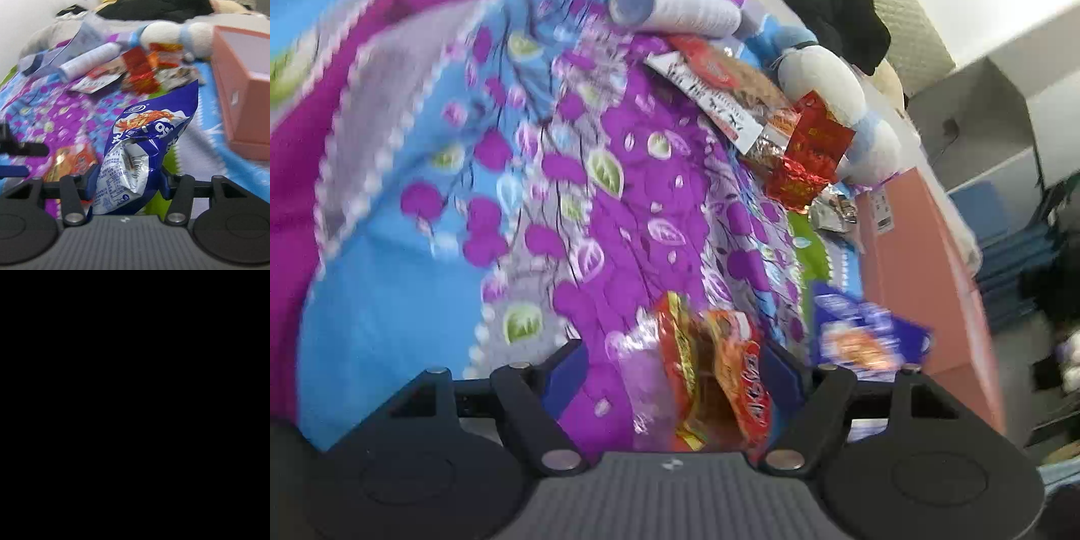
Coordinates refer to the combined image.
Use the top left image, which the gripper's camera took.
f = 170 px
camera depth of the blue snack bag located at 139,150 (cm)	12
larger camera distance point 219,63 or the pink box located at 269,98	point 219,63
camera depth of point 205,31 (cm)	37
Euclidean distance point 110,176 to the blue snack bag located at 139,150 (cm)	3
